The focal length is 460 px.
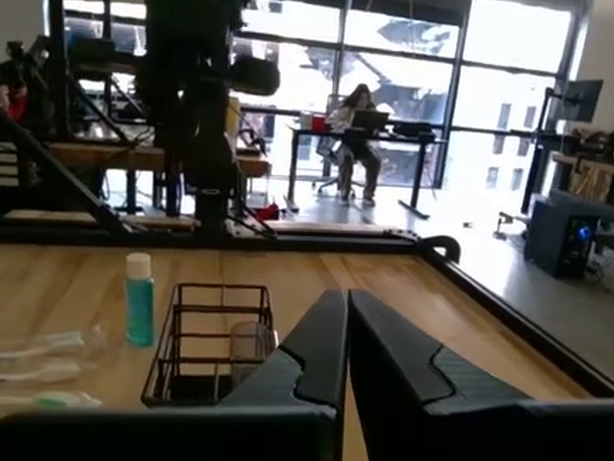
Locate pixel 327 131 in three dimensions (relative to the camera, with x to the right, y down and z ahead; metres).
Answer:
(0.172, -0.818, 3.842)

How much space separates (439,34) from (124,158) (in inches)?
141.97

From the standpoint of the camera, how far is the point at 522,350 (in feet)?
1.718

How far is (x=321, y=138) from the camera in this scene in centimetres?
398.2

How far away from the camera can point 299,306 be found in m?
0.580

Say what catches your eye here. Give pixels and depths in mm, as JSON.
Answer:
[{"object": "holder", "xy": [185, 390], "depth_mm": 386}]

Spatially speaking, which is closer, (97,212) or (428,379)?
(428,379)

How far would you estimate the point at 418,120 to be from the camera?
4.458 m

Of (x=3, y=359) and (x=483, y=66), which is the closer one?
(x=3, y=359)

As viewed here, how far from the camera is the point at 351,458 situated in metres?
0.351

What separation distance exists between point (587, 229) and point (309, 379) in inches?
140.01

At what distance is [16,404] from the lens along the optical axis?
36.0 cm

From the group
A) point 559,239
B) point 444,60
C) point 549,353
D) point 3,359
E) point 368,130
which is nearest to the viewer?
point 3,359

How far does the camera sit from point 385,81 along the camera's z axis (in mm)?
4343

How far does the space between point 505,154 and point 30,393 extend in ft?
15.679

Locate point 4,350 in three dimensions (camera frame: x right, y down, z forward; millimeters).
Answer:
(-280, 111, 427)

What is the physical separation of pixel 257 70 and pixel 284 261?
1.155 ft

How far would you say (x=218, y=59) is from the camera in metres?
0.410
